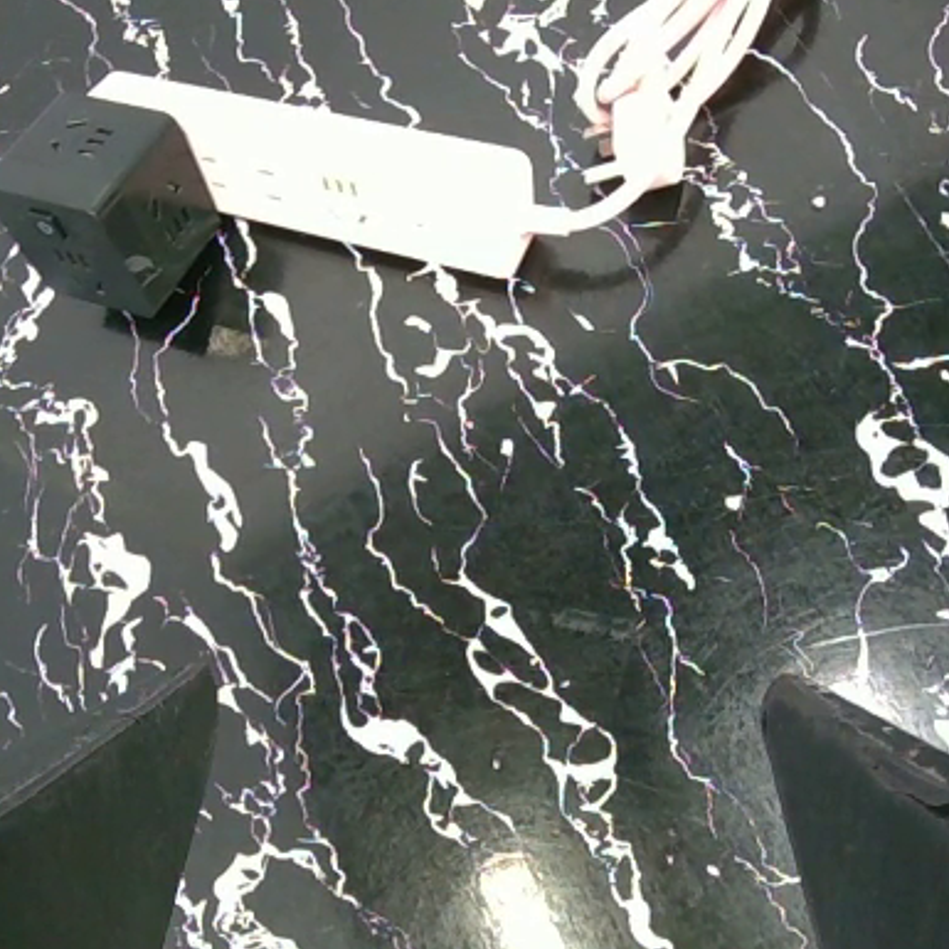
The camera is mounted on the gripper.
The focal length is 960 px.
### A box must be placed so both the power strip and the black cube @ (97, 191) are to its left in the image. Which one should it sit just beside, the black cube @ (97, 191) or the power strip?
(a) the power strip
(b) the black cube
(a)

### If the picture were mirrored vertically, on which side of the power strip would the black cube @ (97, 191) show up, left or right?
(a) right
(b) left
(b)

